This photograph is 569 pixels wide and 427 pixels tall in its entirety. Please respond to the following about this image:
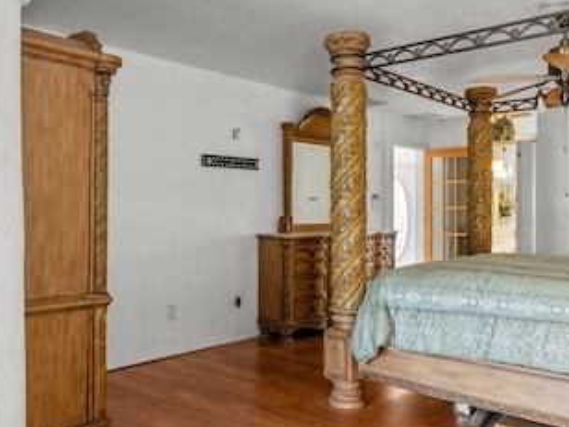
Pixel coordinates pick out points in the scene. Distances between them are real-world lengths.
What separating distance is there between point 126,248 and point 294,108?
2282 millimetres

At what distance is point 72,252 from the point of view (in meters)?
2.80

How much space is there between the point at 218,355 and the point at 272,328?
68cm

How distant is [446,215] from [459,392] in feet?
15.9

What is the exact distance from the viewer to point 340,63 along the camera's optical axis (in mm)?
3368

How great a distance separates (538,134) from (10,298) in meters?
5.72

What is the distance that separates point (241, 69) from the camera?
485 cm

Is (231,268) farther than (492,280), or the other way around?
(231,268)

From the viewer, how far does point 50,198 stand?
2716 millimetres

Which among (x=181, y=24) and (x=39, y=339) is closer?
(x=39, y=339)

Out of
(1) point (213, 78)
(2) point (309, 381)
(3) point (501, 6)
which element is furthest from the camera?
(1) point (213, 78)

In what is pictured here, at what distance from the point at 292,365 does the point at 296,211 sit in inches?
68.6

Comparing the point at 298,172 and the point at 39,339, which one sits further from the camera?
the point at 298,172

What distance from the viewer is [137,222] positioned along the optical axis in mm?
4520

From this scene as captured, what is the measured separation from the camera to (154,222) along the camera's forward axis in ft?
15.2

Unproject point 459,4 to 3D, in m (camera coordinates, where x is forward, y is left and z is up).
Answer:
(3.19, -1.06, 1.26)

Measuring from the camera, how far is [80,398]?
281cm

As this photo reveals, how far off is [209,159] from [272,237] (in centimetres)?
92

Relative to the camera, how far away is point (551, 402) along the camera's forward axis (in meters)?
2.54

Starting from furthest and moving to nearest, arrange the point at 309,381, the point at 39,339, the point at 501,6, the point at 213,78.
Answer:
the point at 213,78 → the point at 309,381 → the point at 501,6 → the point at 39,339

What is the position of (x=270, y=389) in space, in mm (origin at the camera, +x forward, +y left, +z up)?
(3763, 76, -1193)

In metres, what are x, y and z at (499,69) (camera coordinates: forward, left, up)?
(4.64, -1.91, 1.27)

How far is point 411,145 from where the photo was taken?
285 inches
